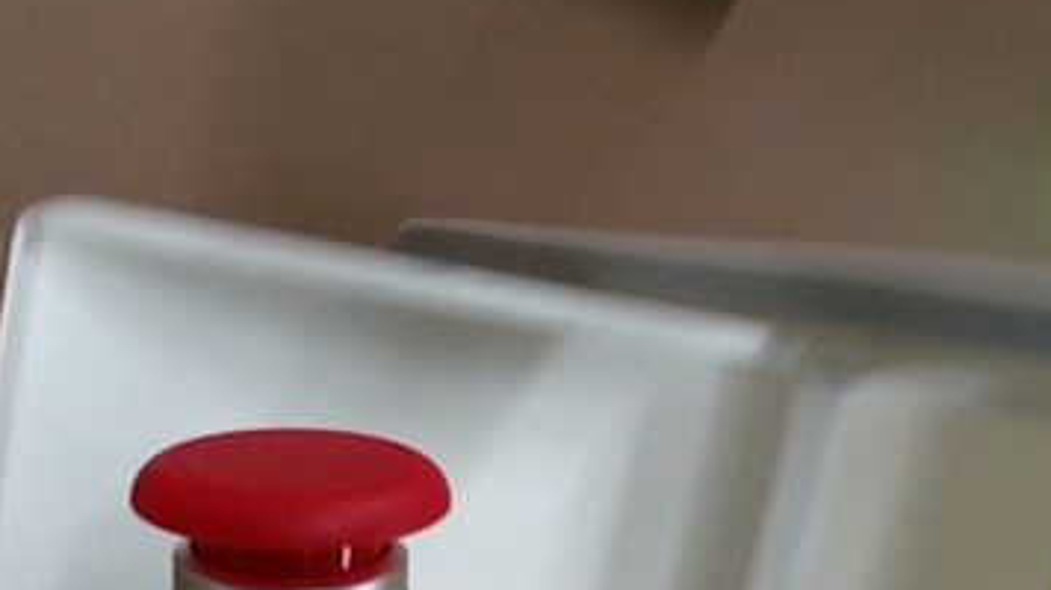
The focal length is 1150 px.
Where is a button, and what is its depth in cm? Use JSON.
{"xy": [290, 488], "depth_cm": 13.3}
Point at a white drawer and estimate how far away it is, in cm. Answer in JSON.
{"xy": [612, 426], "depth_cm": 25.8}
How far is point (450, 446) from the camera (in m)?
0.261
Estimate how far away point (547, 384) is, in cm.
26.0
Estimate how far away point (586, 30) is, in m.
0.411
